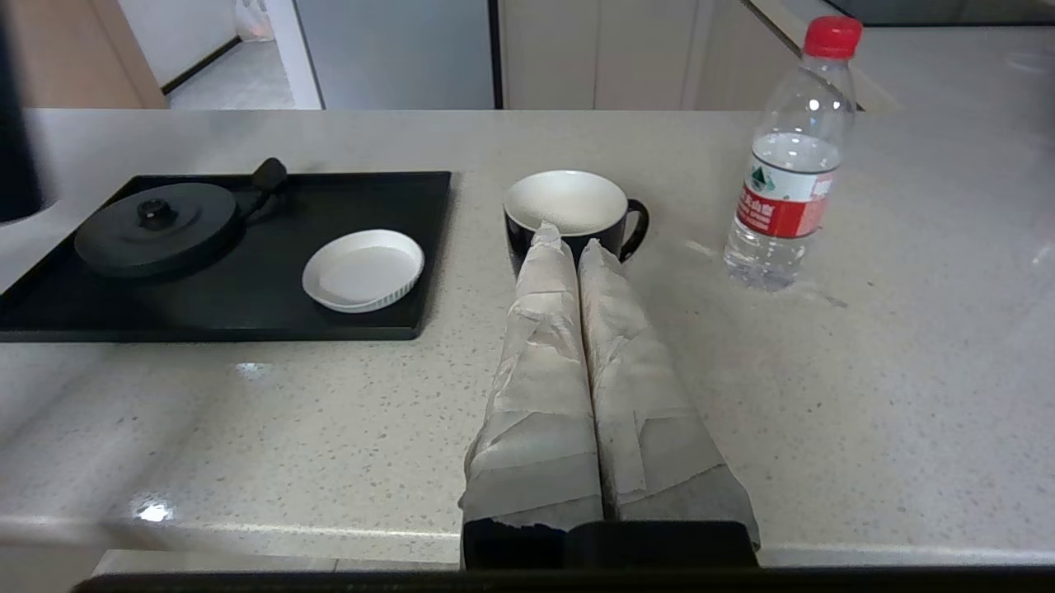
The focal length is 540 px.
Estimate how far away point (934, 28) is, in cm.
93.7
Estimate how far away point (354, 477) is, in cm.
33.4
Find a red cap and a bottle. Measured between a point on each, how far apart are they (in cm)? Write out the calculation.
Red cap: at (833, 34), depth ≈ 32.0 cm
Bottle: at (808, 120), depth ≈ 35.3 cm
Offset across the image ≈ 4.1 cm
Depth offset = 35.3 − 32.0 = 3.3 cm
Straight-line distance = √(offset across the image² + depth offset²) = √(4.1² + 3.3²) = 5.3 cm
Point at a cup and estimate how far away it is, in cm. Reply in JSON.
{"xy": [569, 198], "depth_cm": 42.0}
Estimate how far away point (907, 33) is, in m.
0.913
